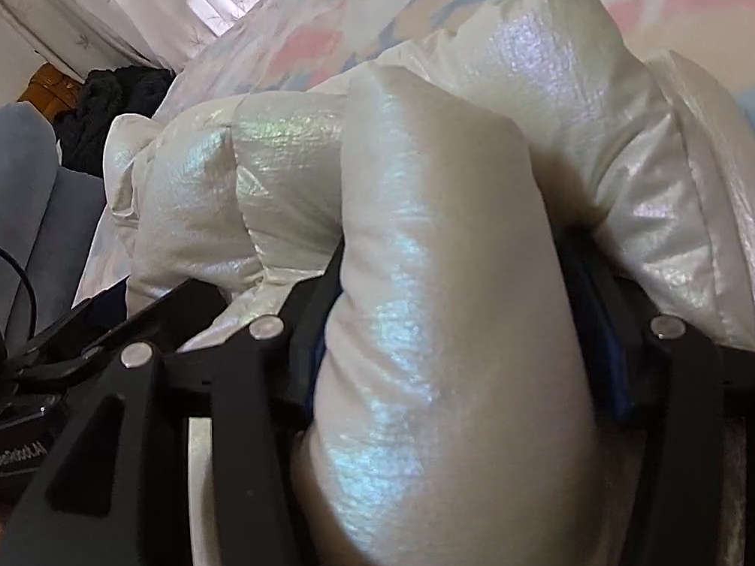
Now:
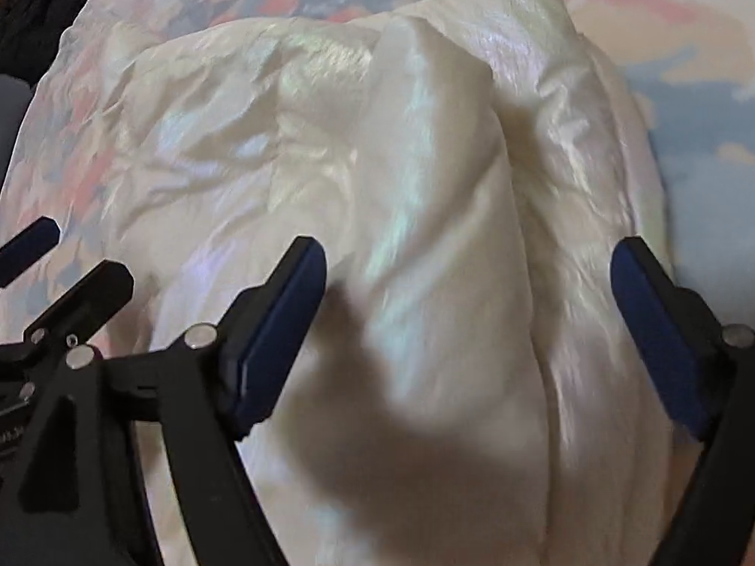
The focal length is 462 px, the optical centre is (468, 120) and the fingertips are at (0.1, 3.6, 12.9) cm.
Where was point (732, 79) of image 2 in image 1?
out of view
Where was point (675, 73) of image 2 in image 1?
out of view
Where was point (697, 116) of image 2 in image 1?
out of view
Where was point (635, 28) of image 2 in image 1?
[734, 37]
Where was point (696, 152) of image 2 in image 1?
out of view
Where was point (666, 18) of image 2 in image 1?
out of view
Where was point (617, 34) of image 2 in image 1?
[715, 49]
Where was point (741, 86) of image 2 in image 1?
out of view
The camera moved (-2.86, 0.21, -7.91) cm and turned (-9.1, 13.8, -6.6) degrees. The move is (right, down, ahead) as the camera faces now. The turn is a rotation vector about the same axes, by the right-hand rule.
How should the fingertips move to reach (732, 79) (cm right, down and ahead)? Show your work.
Match in image 1: out of view, so can't triangulate
Depth by eye: about 21.1 cm
Right of the camera: about 13.7 cm
Down from the camera: about -2.1 cm
From the fingertips = (right, down, depth) - fingertips = (13.7, -2.1, 21.1) - (0.1, 3.6, 12.9) = (13.6, -5.7, 8.2) cm
Between the fingers? no
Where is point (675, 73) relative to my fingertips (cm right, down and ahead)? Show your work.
Match in image 1: out of view, so can't triangulate
Depth by eye: about 22.7 cm
Right of the camera: about 11.0 cm
Down from the camera: about -2.5 cm
From the fingertips = (right, down, depth) - fingertips = (11.0, -2.5, 22.7) - (0.1, 3.6, 12.9) = (10.9, -6.1, 9.8) cm
Between the fingers? no
